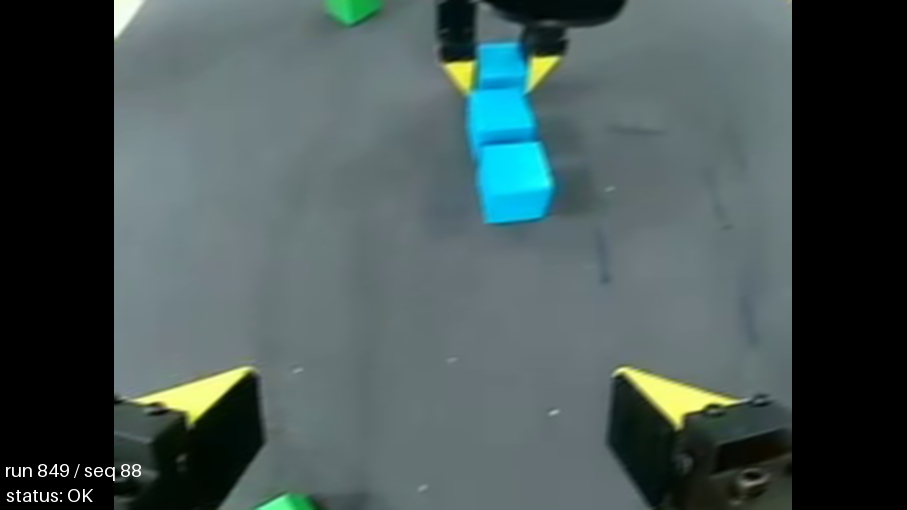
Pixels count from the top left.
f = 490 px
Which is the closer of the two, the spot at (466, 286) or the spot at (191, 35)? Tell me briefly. The spot at (466, 286) is closer.
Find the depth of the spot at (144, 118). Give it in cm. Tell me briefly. I'd say 28.4 cm.
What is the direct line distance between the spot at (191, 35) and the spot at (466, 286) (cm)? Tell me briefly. Estimated: 30.3 cm.
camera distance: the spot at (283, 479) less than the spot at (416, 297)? yes
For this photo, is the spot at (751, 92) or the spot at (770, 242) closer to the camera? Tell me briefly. I'd say the spot at (770, 242).
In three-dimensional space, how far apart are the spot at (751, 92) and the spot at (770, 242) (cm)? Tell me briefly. Around 13.6 cm, point to point.
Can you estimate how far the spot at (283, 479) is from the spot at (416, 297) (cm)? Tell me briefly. I get 10.8 cm.
